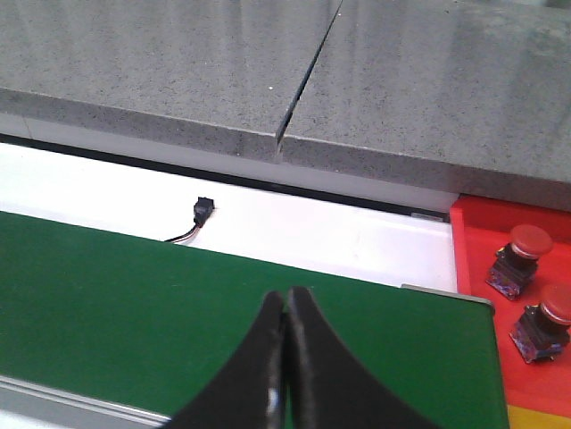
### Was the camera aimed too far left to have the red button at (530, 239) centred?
yes

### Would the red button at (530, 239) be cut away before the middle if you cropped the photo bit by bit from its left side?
no

